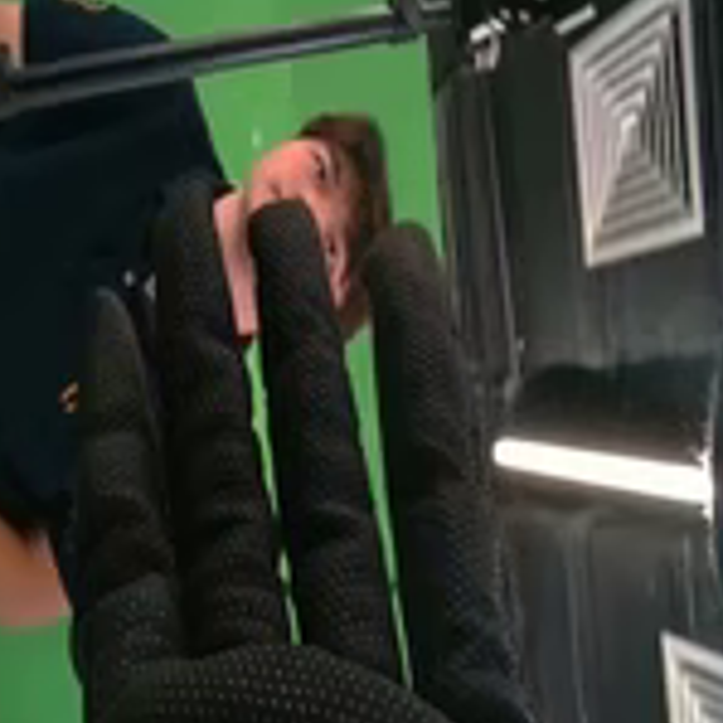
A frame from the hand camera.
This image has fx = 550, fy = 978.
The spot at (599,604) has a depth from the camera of 1.69 m.
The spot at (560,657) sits 1.82 m from the camera.
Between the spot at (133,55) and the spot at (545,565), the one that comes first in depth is the spot at (133,55).
